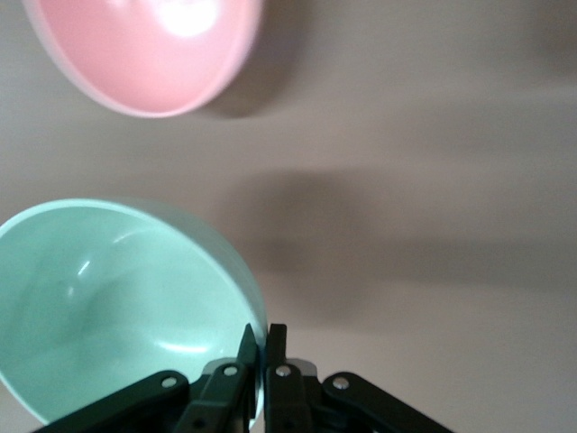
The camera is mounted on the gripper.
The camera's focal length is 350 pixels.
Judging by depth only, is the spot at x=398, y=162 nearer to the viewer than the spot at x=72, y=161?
Yep
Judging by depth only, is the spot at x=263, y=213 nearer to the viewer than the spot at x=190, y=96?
Nope
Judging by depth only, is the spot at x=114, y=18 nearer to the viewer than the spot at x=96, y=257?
Nope
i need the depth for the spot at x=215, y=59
Roughly 21.2 centimetres
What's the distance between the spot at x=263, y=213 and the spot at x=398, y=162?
Roughly 10.5 centimetres
